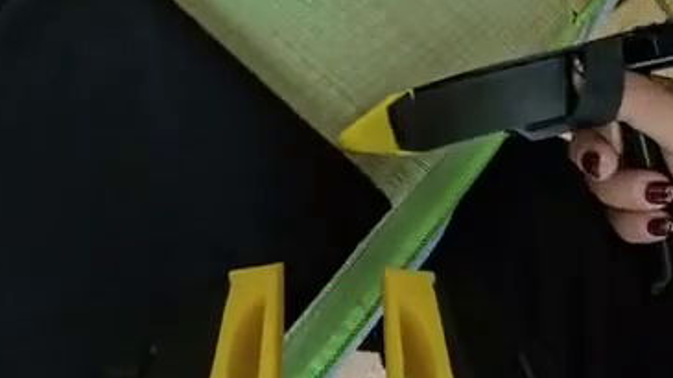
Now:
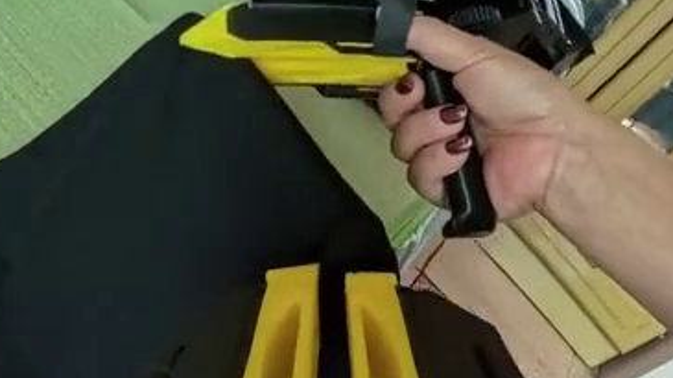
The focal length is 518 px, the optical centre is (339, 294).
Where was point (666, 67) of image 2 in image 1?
out of view
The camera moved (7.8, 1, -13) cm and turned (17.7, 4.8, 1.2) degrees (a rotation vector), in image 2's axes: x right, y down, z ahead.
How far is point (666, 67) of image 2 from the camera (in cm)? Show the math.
In image 1: out of view, so can't triangulate
Depth by eye ≈ 118.8 cm
